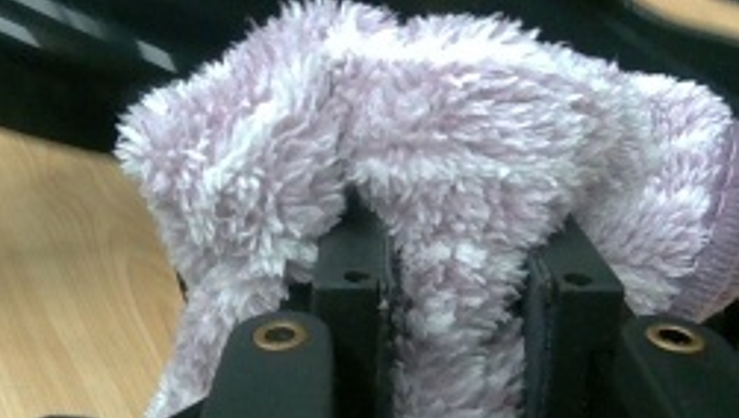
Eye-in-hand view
What is the depth value of pixel (463, 248)? Use inches.

About 3.5 inches.

Which object has the greater depth, the pale lilac fluffy sock at pixel (446, 133) or pixel (25, 334)?

Pixel (25, 334), it's more distant.

Camera distance of pixel (499, 363)? Use inches.

The camera is 3.4 inches from pixel (499, 363).

How far does the camera sit from pixel (284, 287)? Use inches.

I'd say 3.7 inches.

So how far away from us is pixel (169, 45) in this picture? Use inches.

The depth is 4.2 inches.

Pixel (395, 33) — depth? Use inches.

It's 3.9 inches away.

Estimate how far the pale lilac fluffy sock at pixel (446, 133) lies from pixel (499, 363) in the physical scene. Use inches.

I get 1.3 inches.

At what distance from the camera does pixel (210, 310) appear? Use inches.

Looks like 3.9 inches.

